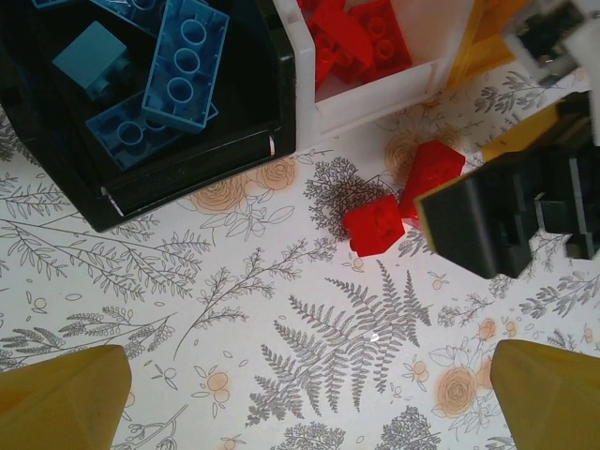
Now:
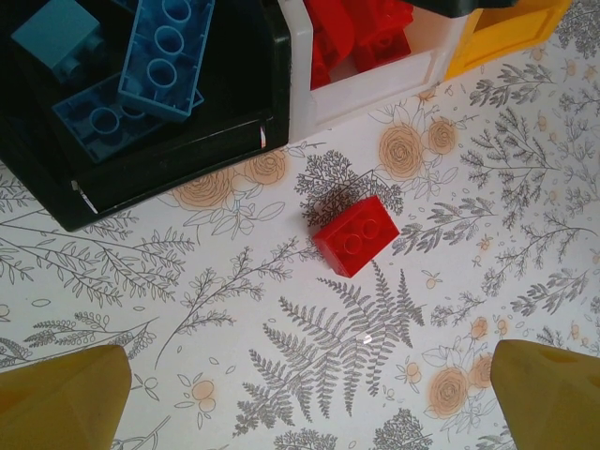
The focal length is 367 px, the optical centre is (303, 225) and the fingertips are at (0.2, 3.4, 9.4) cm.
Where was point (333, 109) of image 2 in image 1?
[337, 118]
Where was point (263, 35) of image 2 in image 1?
[270, 54]
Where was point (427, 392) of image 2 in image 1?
[435, 391]
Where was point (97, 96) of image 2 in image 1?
[124, 111]
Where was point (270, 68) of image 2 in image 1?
[276, 84]
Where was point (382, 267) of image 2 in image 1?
[388, 268]
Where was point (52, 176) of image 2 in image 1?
[85, 183]
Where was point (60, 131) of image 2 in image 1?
[91, 143]
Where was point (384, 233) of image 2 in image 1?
[389, 235]
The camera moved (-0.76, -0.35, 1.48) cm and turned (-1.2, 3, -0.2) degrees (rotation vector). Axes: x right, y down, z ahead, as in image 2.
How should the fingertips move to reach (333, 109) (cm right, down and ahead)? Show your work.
Same point in image 1: (337, 118)
Lens distortion: small
Corrected for the turn = (337, 118) rotated by (1.2, -3, 0.2) degrees = (318, 110)
Parallax in x = 318 - 333 = -15 px
Pixels from centre = 318 - 303 = 15 px
Depth = (focal length × move right - pixels from centre × move ahead) / parallax = (367 × (-0.76) - 15 × 1.48) / (-15) = (-278.92 - 22.2) / (-15) = -301.12 / (-15) = 20.1 cm
Right of the camera = (x - centre x) × depth / focal length = (333 - 303) × 20.1 / 367 = 1.6 cm
Down from the camera = (y - centre y) × depth / focal length = (109 - 225) × 20.1 / 367 = -6.4 cm
From the fingertips = (right, down, depth) - fingertips = (1.6, -6.4, 20.1) - (0.2, 3.4, 9.4) = (1.4, -9.8, 10.7) cm
Between the fingers? no
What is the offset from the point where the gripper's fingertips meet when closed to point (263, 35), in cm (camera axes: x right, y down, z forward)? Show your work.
Same point in image 1: (270, 54)
Lens distortion: small
Corrected for the turn = (270, 54) rotated by (1.2, -3, 0.2) degrees = (251, 43)
Parallax in x = 251 - 263 = -12 px
Pixels from centre = 251 - 303 = -52 px
Depth = (focal length × move right - pixels from centre × move ahead) / parallax = (367 × (-0.76) - (-52) × 1.48) / (-12) = (-278.92 - (-76.96)) / (-12) = -201.96 / (-12) = 16.8 cm
Right of the camera = (x - centre x) × depth / focal length = (263 - 303) × 16.8 / 367 = -1.8 cm
Down from the camera = (y - centre y) × depth / focal length = (35 - 225) × 16.8 / 367 = -8.7 cm
From the fingertips = (right, down, depth) - fingertips = (-1.8, -8.7, 16.8) - (0.2, 3.4, 9.4) = (-2.0, -12.1, 7.4) cm
Between the fingers? no
